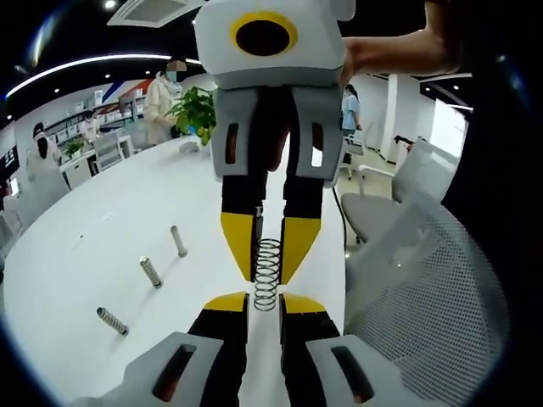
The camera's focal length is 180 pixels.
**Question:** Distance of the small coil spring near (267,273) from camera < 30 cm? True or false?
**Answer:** True.

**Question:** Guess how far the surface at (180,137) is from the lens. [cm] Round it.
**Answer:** 129 cm.

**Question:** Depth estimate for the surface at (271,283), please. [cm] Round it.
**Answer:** 11 cm.

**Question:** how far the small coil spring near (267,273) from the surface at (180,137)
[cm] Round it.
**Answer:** 153 cm.

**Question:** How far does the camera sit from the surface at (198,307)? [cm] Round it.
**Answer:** 20 cm.

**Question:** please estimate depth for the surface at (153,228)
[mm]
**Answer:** 331 mm.

